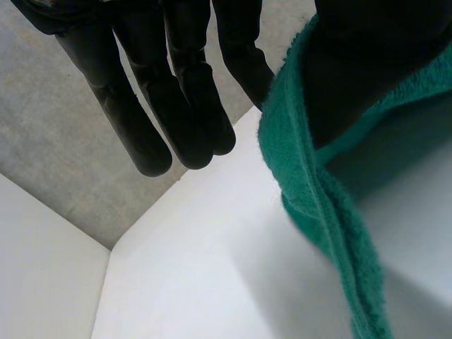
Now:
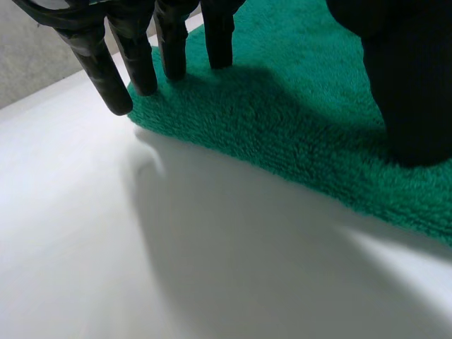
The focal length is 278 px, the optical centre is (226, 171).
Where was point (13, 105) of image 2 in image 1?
[172, 189]
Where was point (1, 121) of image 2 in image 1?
[178, 203]
